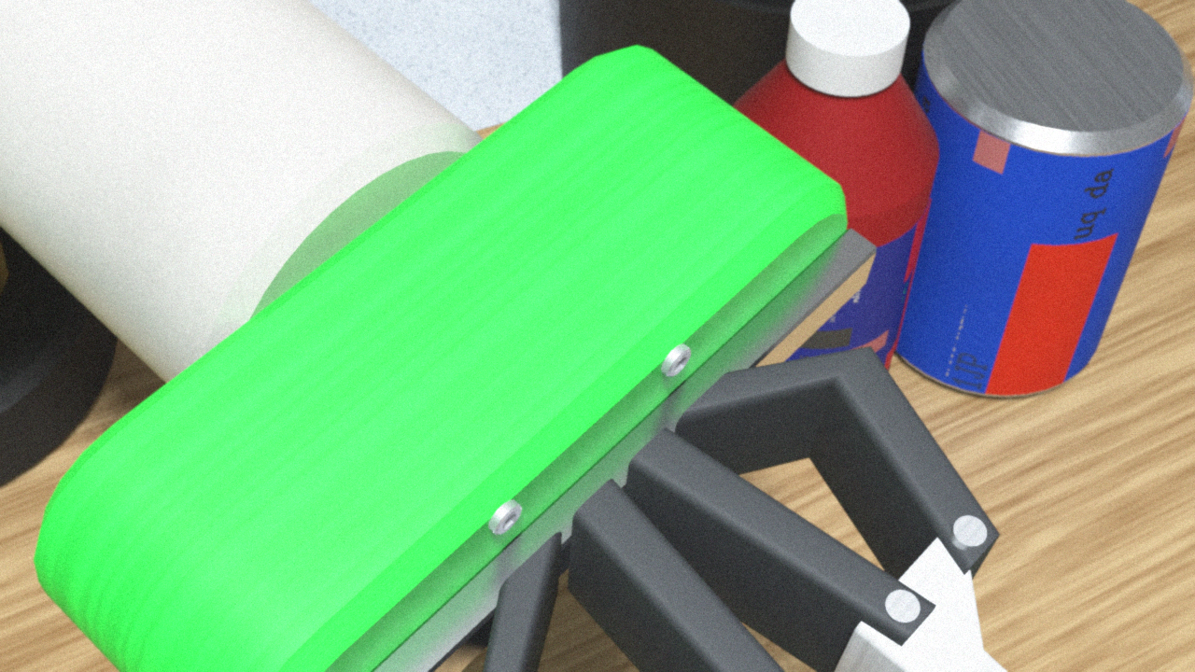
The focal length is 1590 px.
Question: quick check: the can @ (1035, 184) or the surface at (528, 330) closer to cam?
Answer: the surface at (528, 330)

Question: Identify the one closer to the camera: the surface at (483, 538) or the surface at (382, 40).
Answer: the surface at (483, 538)

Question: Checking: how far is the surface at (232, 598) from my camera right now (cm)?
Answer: 19.6 centimetres

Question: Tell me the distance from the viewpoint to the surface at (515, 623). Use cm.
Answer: 20.4 centimetres

